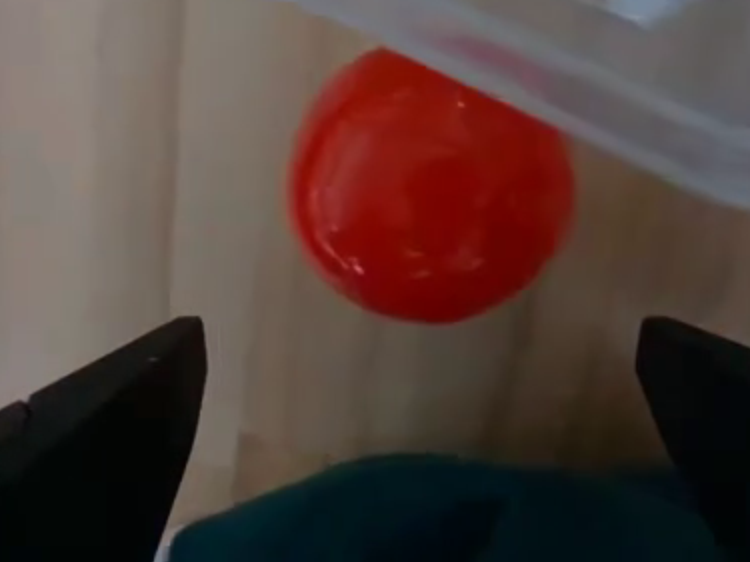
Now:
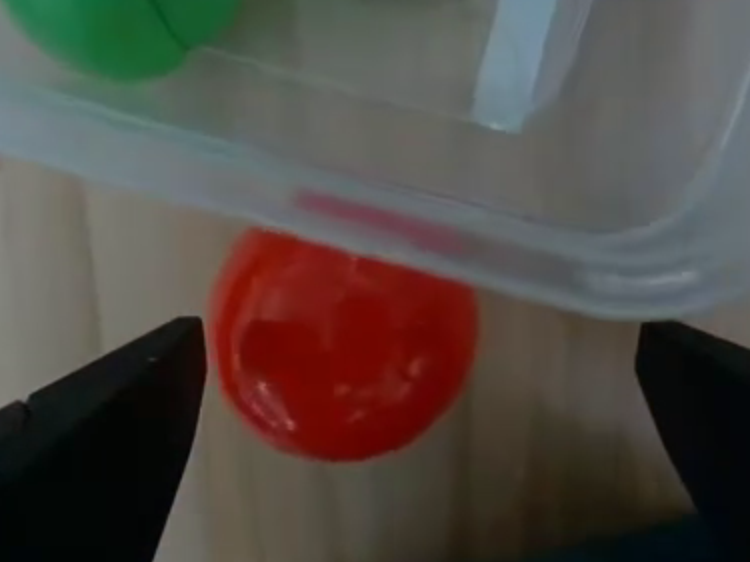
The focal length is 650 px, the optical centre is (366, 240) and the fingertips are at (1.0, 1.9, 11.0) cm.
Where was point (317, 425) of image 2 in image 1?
[382, 276]
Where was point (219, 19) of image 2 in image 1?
out of view
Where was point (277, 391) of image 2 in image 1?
[348, 236]
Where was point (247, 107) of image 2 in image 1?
out of view
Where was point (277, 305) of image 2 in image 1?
[361, 151]
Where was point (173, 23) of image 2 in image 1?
out of view
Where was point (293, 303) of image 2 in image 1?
[377, 153]
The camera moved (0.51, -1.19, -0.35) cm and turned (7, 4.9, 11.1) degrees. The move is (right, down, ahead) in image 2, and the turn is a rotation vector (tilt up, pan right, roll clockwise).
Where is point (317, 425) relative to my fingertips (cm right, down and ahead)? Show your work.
In image 1: (382, 276)
Lens distortion: small
Without the rotation = (382, 276) rotated by (-7, -4.9, -11.1) degrees = (341, 358)
Shift in y = 358 - 425 = -67 px
Pixels from centre = 358 - 240 = 118 px
Depth = (focal length * move down - pixels from centre * move ahead) / shift = (650 * (-1.19) - 118 * (-0.35)) / (-67) = (-773.5 - (-41.3)) / (-67) = -732.2 / (-67) = 10.9 cm
Right of the camera = (x - centre x) * depth / focal length = (317 - 366) * 10.9 / 650 = -0.8 cm
Down from the camera = (y - centre y) * depth / focal length = (425 - 240) * 10.9 / 650 = 3.1 cm
Offset = (right, down, depth) - fingertips = (-0.8, 3.1, 10.9) - (1.0, 1.9, 11.0) = (-1.8, 1.2, -0.1) cm
Between the fingers? maybe
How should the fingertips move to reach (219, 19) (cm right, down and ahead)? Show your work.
In image 1: out of view, so can't triangulate
Depth by eye ≈ 11.9 cm
Right of the camera = (x - centre x) * depth / focal length = (219 - 366) * 11.9 / 650 = -2.7 cm
Down from the camera = (y - centre y) * depth / focal length = (19 - 240) * 11.9 / 650 = -4.0 cm
Offset = (right, down, depth) - fingertips = (-2.7, -4.0, 11.9) - (1.0, 1.9, 11.0) = (-3.7, -5.9, 0.9) cm
Between the fingers? no
